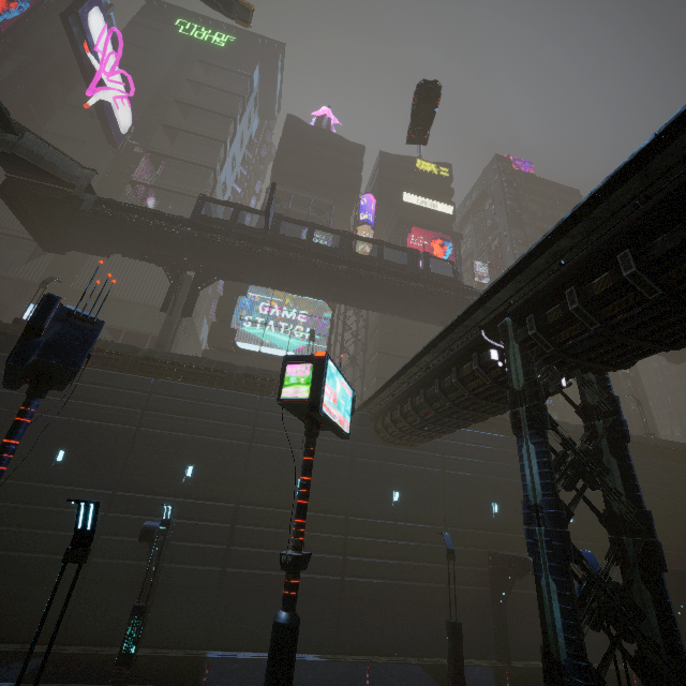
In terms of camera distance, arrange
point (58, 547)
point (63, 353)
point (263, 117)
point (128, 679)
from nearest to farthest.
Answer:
1. point (63, 353)
2. point (128, 679)
3. point (58, 547)
4. point (263, 117)

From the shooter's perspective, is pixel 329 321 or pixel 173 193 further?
pixel 173 193

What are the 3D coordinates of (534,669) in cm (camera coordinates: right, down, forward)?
(961, 1640, 1723)

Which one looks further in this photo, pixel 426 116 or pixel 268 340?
pixel 268 340

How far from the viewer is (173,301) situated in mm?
24672

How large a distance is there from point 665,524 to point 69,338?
35.3m

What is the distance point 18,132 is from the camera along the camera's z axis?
55.8 ft

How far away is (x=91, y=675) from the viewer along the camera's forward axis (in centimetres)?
1223

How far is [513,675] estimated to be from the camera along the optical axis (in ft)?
53.0

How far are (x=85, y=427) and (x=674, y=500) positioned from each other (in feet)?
127

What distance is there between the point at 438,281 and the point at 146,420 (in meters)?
23.1

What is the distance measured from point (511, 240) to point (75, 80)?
73751 mm

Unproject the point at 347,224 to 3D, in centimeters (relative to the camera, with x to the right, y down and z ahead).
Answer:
(75, -1832, 5306)

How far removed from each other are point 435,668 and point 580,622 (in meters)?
13.0

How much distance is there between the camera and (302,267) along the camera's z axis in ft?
89.4

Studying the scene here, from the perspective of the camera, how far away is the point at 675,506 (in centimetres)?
2459

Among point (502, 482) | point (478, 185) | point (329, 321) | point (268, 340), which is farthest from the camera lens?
point (478, 185)

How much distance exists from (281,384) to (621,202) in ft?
27.1

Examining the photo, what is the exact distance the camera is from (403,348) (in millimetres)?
37406

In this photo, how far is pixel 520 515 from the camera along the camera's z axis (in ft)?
71.3

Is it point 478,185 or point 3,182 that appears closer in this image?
point 3,182

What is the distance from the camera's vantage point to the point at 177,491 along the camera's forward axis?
58.3 feet

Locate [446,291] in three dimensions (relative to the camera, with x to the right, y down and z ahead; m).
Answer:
(8.74, -4.39, 28.98)
